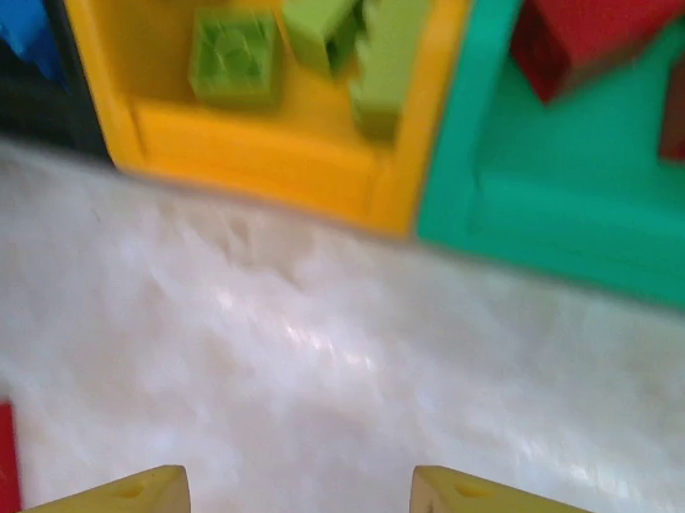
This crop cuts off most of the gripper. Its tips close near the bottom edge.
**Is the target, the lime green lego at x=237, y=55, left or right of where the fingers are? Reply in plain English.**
Hmm, left.

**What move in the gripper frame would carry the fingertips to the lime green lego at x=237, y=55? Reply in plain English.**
You'd move 2.4 cm left, 7.7 cm up and 15.7 cm forward.

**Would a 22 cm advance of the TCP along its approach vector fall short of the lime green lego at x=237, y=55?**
No

